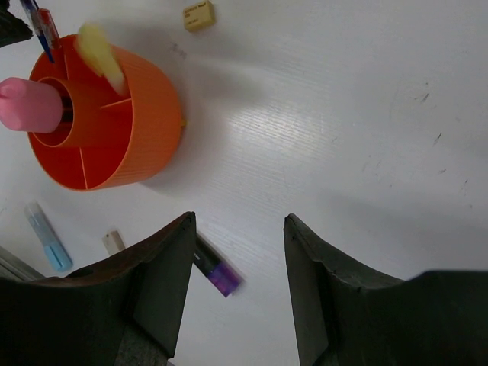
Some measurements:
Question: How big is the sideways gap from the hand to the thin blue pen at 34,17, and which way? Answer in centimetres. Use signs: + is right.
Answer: -18.0

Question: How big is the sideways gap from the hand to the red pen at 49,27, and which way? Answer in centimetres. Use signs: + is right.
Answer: -17.1

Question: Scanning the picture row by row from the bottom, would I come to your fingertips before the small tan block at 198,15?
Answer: yes

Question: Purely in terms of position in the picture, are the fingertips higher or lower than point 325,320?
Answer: higher

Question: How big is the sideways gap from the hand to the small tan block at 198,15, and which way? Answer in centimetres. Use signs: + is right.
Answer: -5.2

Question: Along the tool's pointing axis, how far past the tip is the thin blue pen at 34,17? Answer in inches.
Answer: 7.4

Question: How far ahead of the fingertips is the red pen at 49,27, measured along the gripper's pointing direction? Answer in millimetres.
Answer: 187

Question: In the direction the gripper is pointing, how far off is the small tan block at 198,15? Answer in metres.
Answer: 0.257

